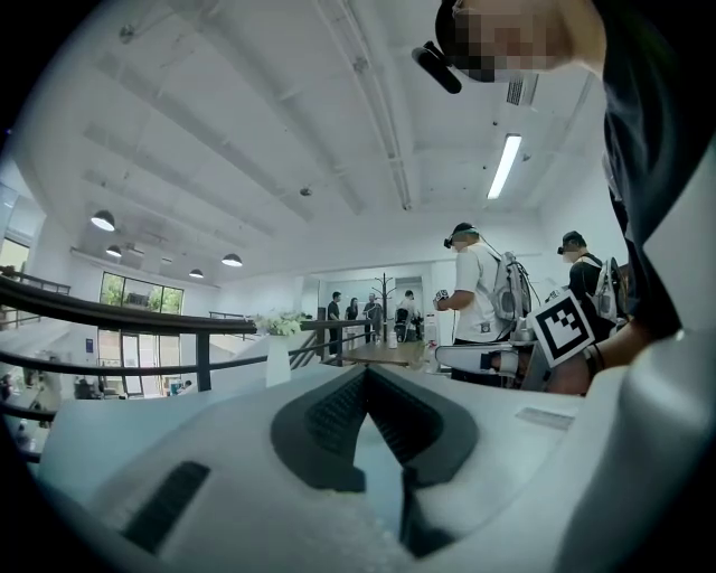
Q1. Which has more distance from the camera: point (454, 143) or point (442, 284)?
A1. point (442, 284)

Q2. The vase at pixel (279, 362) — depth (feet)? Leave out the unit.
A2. 1.8

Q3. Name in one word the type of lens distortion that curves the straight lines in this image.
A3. Fisheye

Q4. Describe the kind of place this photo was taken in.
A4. It is a bright indoor space with a white ceiling, on an upper level with a dark railing.

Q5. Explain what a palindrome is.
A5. A palindrome is a word or phrase that reads the same forwards and backwards, such as "level".

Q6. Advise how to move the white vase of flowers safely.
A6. Grip the vase gently around its body and keep it upright so that it doesn't tip or damage the flowers.

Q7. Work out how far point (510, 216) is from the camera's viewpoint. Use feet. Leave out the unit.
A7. 9.6

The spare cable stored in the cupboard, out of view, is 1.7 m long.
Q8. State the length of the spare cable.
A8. 1.7 m

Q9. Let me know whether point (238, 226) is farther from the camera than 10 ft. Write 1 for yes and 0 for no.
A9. 1

